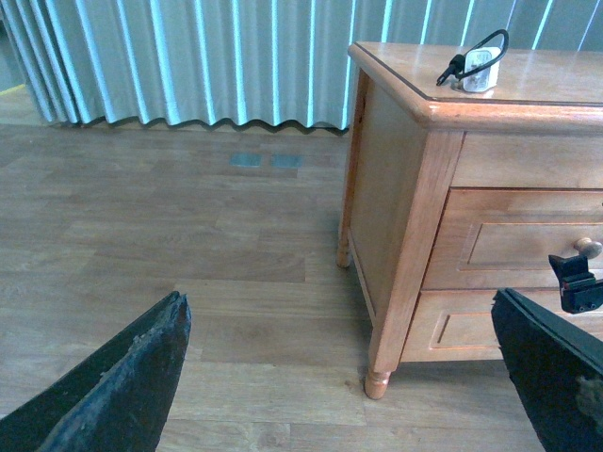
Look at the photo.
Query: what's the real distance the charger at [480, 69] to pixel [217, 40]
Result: 162.7 centimetres.
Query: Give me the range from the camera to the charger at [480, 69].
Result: 34.9 centimetres.
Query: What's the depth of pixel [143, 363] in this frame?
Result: 7.5 centimetres.
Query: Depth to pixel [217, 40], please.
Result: 170.2 centimetres.
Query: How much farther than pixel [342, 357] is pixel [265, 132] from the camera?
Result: 116.2 centimetres.
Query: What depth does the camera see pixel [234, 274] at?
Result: 94.4 centimetres.
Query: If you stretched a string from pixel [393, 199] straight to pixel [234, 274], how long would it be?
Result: 54.8 centimetres.
